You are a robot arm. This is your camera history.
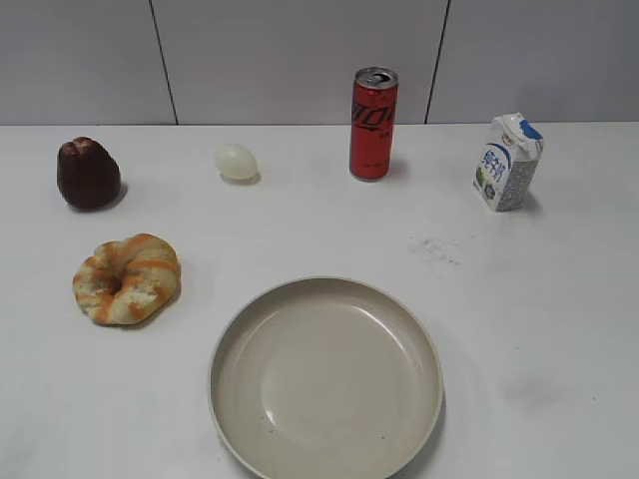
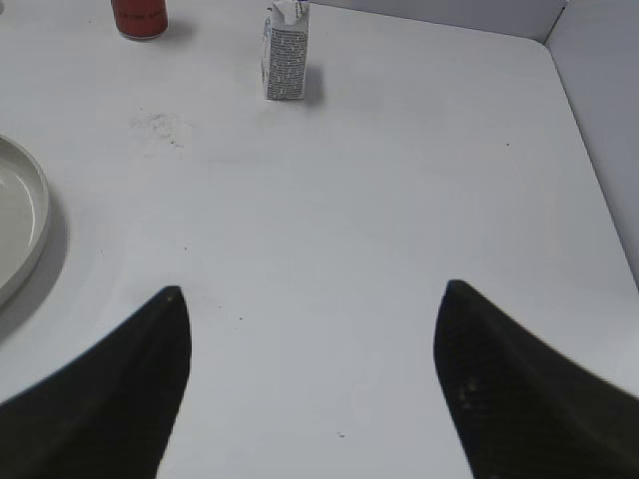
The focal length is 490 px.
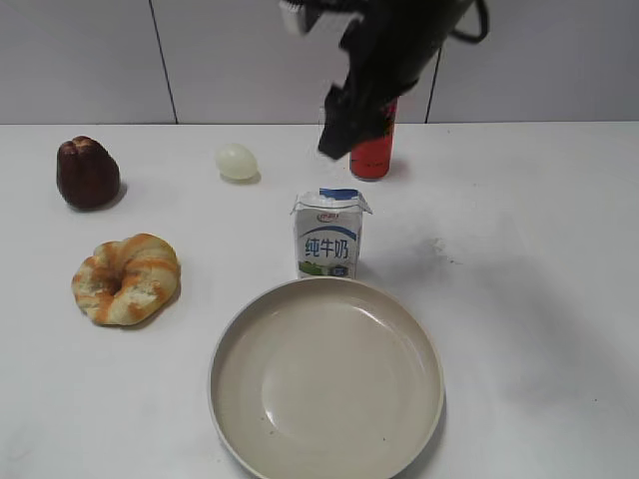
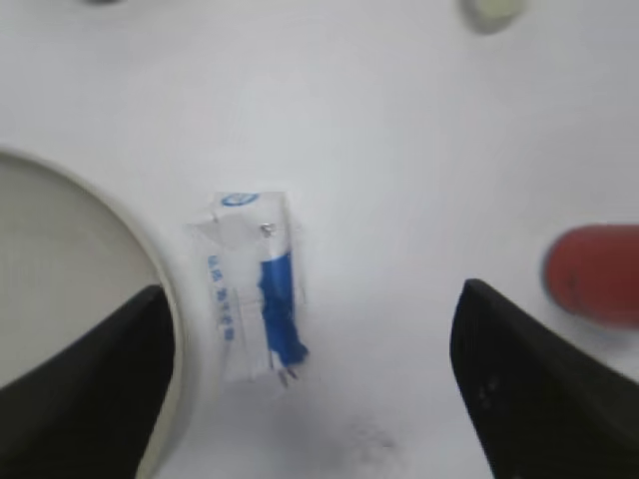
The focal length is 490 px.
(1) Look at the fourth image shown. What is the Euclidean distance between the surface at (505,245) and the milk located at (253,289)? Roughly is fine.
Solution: The distance is about 16 cm.
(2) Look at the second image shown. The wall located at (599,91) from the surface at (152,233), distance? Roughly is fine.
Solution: Around 49 cm.
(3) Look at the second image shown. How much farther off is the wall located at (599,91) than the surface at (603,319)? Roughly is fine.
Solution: It's 17 cm farther away.
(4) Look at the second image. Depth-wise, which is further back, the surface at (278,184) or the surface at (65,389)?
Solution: That would be the surface at (278,184).
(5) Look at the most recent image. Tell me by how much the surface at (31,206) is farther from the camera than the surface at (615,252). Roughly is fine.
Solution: Close to 4 cm.
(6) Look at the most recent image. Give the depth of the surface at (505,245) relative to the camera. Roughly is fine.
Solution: The depth is 30 cm.
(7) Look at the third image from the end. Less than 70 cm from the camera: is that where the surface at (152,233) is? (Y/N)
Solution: Y
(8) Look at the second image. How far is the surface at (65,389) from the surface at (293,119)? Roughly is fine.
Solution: It's about 45 cm.
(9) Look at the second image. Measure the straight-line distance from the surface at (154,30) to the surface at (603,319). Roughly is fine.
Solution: Close to 55 cm.
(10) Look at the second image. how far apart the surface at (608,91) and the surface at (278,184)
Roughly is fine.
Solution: The distance is about 37 cm.
